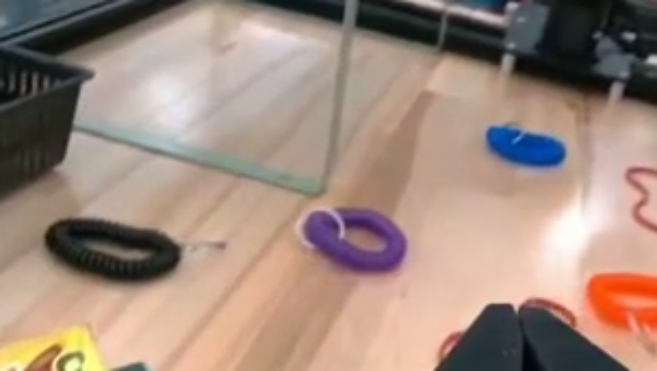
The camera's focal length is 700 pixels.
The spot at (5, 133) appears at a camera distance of 0.357 metres.
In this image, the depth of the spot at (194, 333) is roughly 0.308 metres.
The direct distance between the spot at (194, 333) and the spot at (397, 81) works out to 0.347 metres.
